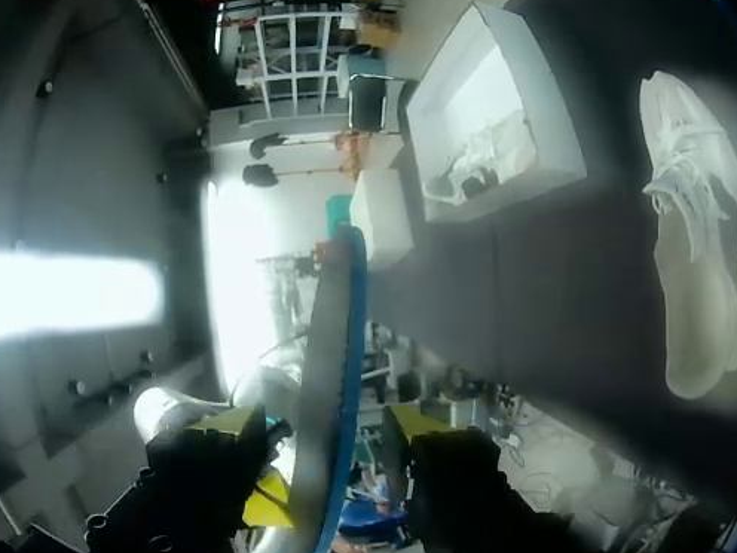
From the lens, pixel 98,177 is about 2.17m away.
Pixel 446,382 is at a depth of 2.20m.
Looking through the camera, pixel 299,49 is about 3.11m away.
Between pixel 201,69 and pixel 189,43, the one that comes first in depth is pixel 189,43.
